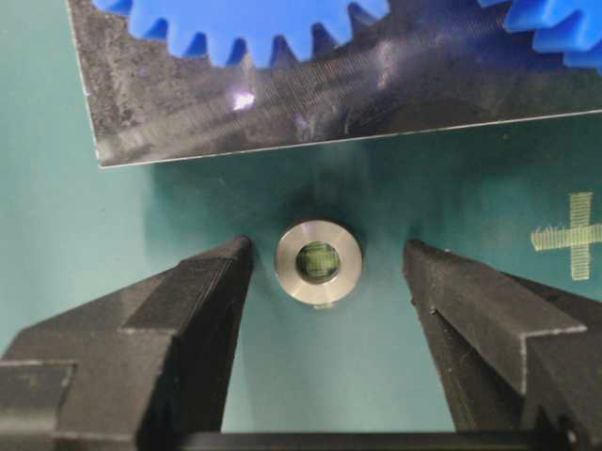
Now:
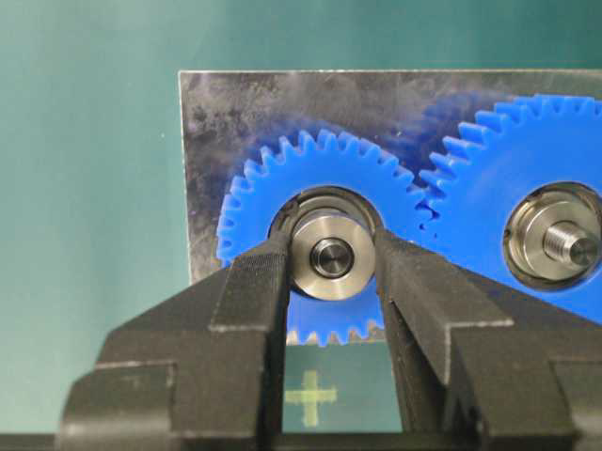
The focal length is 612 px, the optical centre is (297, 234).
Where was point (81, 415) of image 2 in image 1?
on the gripper
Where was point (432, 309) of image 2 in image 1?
on the gripper
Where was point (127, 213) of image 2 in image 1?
out of view
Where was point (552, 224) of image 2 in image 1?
out of view
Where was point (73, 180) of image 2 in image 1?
out of view
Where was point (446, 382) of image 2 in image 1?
on the gripper
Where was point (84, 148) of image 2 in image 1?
out of view
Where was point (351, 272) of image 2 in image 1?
moved
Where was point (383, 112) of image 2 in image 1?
out of view
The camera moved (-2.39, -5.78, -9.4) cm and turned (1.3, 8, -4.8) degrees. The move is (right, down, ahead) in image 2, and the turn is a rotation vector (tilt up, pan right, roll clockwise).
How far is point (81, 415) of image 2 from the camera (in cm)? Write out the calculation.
In image 1: it moves with the camera, so can't triangulate
Depth by eye ≈ 7.8 cm
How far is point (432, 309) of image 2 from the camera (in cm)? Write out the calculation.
In image 1: it moves with the camera, so can't triangulate
Depth by eye ≈ 10.2 cm
